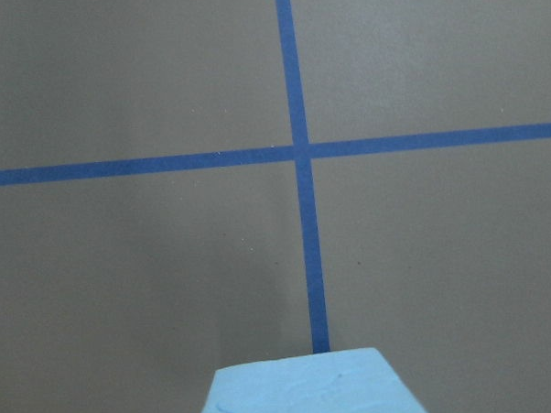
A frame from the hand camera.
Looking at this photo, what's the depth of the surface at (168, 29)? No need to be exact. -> 0.28 m
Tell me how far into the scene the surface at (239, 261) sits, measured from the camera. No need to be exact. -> 0.25 m
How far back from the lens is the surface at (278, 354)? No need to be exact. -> 0.24 m
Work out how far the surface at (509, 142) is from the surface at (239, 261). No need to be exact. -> 0.18 m
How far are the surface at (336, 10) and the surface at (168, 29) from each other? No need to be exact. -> 0.11 m
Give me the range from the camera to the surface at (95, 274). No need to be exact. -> 0.25 m
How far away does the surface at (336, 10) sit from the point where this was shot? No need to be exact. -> 0.28 m
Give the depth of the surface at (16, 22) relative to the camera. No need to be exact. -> 0.28 m
